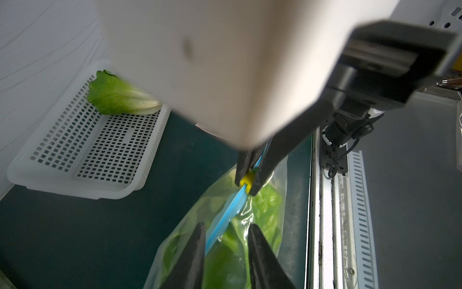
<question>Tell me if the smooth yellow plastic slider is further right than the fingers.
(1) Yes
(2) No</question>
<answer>1</answer>
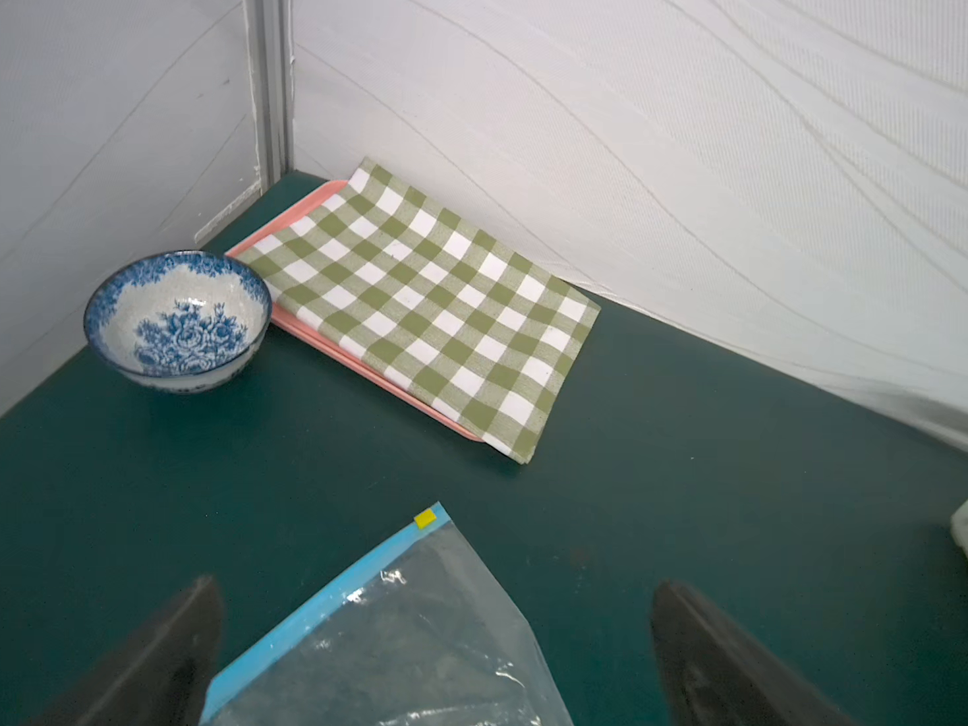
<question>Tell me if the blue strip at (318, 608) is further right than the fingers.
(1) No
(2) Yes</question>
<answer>1</answer>
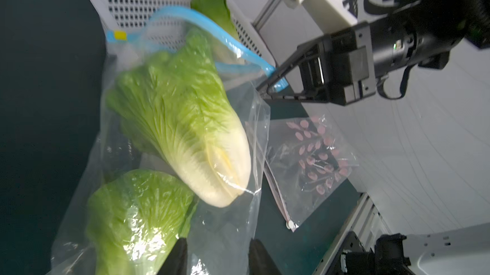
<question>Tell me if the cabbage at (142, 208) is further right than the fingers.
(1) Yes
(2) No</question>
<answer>2</answer>
